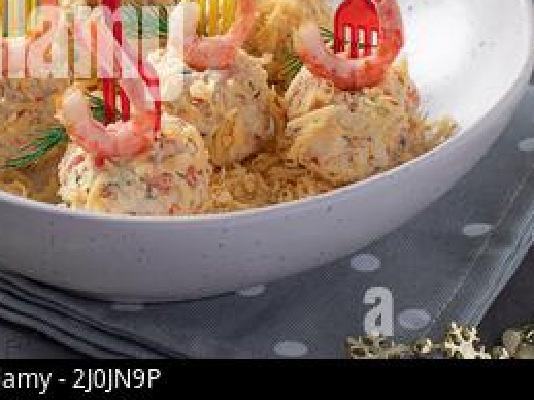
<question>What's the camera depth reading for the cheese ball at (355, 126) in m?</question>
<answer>0.686</answer>
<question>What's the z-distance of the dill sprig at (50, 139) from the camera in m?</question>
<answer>0.708</answer>
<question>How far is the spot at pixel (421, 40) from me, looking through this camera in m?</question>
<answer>0.776</answer>
